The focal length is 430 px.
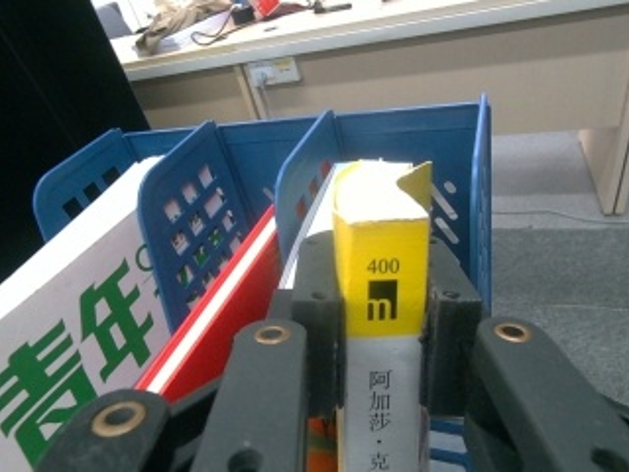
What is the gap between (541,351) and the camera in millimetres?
66

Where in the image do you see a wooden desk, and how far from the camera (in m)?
(504, 59), 1.203 m

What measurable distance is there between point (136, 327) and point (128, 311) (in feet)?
0.035

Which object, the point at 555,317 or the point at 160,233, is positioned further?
the point at 555,317

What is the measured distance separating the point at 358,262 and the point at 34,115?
4.811 ft

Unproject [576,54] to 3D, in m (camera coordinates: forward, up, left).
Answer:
(1.138, 0.499, -0.719)

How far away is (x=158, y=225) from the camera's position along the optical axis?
0.769ft

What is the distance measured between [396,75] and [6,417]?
134.5 centimetres

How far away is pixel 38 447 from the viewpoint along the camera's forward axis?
0.613ft

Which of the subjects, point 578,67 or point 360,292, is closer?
point 360,292

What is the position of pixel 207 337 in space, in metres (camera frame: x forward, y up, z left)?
(0.159, -0.038, 0.040)

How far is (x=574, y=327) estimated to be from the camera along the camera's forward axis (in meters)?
1.111

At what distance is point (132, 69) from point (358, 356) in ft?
5.817

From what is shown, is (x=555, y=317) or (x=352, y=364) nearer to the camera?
(x=352, y=364)

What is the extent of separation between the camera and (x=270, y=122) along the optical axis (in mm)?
263

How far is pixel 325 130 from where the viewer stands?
0.765 feet

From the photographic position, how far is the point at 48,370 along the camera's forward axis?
0.189 m

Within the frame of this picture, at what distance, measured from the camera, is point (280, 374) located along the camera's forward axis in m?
0.062
